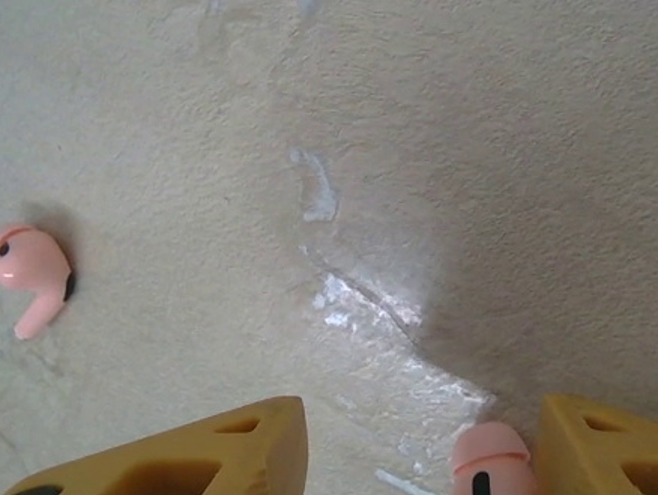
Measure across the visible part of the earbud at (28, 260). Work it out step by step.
Real size: about 2.6 cm
Edges: (15, 225), (50, 321)
Size in pixels = sqrt((50 - 15)^2 + (321 - 225)^2) = 102 px
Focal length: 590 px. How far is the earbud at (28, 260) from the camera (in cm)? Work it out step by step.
Depth = focal length * real size / size in pixels = 590 * 2.6 / 102 = 15.0 cm
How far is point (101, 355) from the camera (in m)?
0.151
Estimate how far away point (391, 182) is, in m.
0.105
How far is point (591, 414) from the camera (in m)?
0.083
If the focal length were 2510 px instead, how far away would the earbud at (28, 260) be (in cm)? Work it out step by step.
Depth = focal length * real size / size in pixels = 2510 * 2.6 / 102 = 64.0 cm
